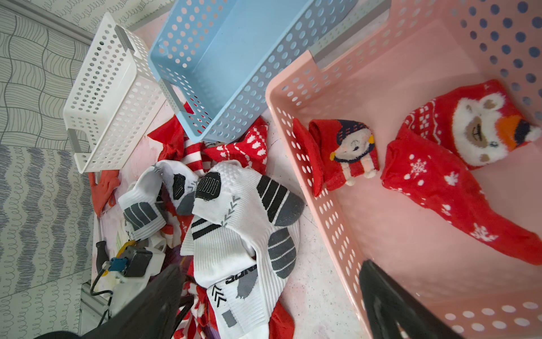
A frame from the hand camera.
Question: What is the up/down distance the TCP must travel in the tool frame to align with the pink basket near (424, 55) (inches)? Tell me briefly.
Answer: Approximately 3.8 in up.

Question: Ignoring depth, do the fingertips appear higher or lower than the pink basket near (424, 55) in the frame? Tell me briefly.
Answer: The fingertips are lower in the frame.

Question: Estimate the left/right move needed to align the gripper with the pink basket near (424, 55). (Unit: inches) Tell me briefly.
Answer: 7.1 in right.

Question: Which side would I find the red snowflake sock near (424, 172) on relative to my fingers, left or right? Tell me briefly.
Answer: Right, no doubt.

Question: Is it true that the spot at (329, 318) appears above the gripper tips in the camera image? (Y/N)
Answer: N.

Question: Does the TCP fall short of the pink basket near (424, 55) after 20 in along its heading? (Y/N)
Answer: N

